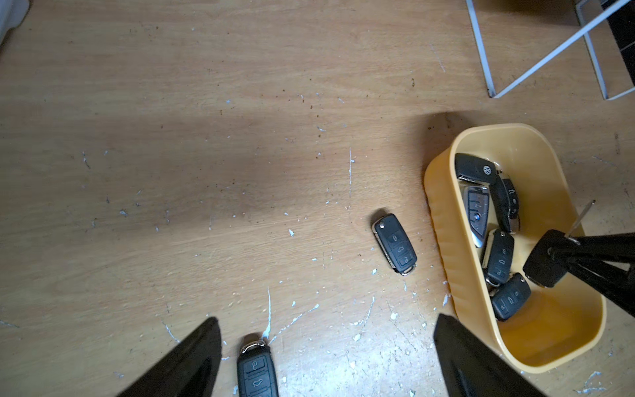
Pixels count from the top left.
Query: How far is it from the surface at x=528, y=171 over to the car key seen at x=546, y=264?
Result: 4.8 inches
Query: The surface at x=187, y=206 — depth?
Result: 9.2 inches
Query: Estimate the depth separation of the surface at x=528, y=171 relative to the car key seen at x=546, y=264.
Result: 2.1 inches
